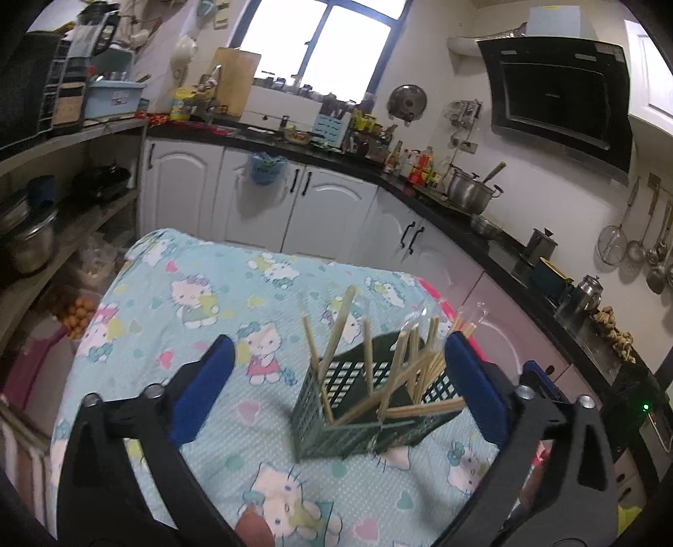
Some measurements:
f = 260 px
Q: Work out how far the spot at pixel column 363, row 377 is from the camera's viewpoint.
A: 10.2 inches.
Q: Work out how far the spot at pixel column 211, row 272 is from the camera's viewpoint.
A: 18.5 inches.
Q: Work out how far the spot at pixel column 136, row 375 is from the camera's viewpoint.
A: 9.4 inches.
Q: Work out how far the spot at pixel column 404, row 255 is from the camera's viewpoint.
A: 42.7 inches.
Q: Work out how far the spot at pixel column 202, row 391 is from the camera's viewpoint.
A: 3.0 inches.
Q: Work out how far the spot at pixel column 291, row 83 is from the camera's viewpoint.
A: 56.3 inches.
